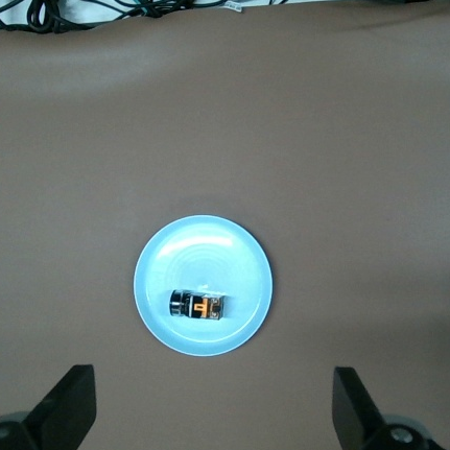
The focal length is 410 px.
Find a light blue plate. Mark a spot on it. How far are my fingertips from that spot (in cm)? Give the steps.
Where the fingertips would meet: at (213, 389), depth ≈ 16.4 cm
Light blue plate: at (199, 253), depth ≈ 55.3 cm
Ahead = object depth − fingertip depth = 55.3 − 16.4 = 38.9 cm
Right of the fingertips ≈ -4.3 cm
Down from the fingertips ≈ -3.9 cm
Total distance = √(ahead² + right² + down²) = √(38.9² + (-4.3)² + (-3.9)²) = 39.3 cm
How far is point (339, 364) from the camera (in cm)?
52.9
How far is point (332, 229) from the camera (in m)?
0.54
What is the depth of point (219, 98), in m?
0.56
